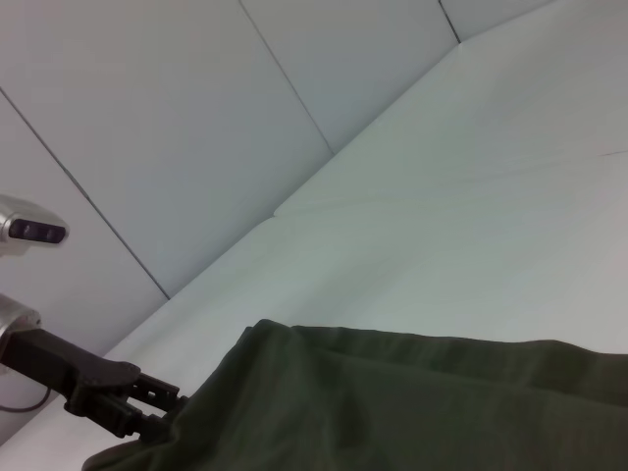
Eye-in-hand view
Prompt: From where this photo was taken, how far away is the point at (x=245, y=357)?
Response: 48.9 centimetres

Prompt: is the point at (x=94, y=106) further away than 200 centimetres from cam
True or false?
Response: false

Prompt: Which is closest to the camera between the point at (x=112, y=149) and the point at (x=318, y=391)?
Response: the point at (x=318, y=391)

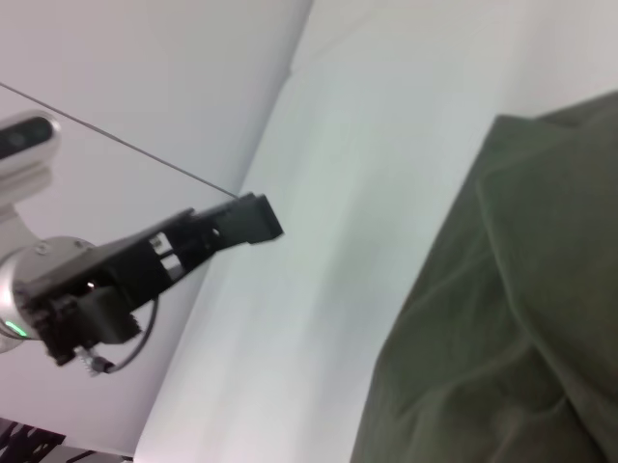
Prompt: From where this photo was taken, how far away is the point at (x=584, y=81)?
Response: 32.0 centimetres

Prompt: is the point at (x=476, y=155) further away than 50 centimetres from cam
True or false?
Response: false

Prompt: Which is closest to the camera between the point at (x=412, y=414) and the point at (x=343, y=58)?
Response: the point at (x=412, y=414)

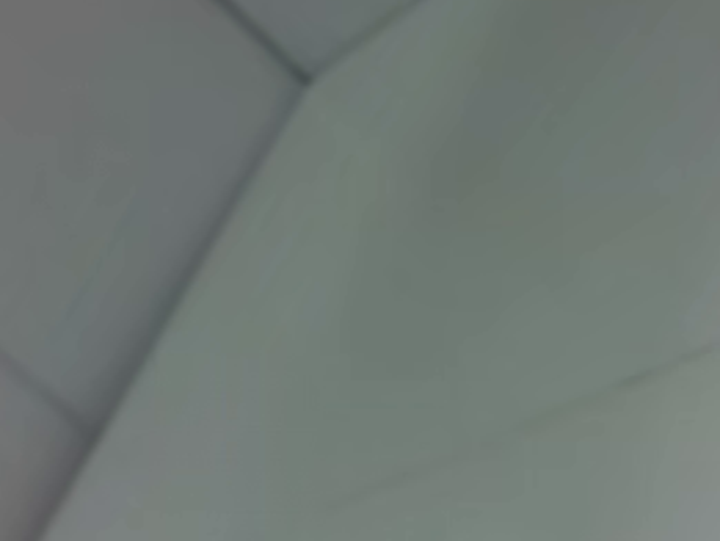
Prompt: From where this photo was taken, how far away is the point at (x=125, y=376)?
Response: 121.6 centimetres

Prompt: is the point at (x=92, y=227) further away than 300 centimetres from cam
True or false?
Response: false

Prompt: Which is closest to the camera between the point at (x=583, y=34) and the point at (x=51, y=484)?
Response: the point at (x=583, y=34)

